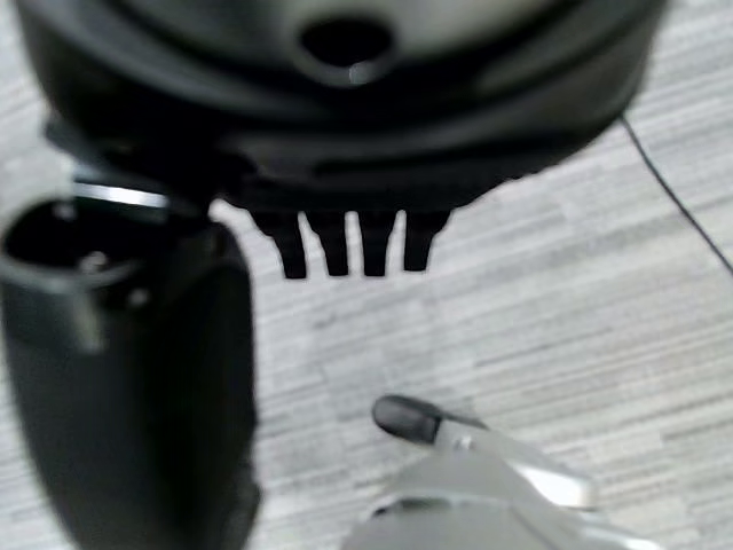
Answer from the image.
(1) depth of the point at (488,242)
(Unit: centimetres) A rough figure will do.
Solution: 62
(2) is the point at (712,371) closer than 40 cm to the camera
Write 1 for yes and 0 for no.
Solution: 0
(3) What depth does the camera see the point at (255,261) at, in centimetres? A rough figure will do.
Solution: 70
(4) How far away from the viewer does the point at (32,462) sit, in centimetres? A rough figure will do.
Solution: 7
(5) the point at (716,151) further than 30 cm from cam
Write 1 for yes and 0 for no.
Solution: 1
